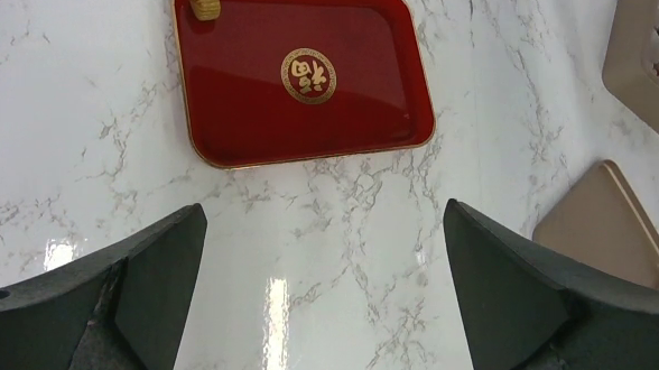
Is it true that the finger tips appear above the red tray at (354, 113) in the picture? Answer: no
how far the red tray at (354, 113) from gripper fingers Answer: about 28 cm
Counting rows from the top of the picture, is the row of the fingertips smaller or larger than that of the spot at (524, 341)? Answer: smaller
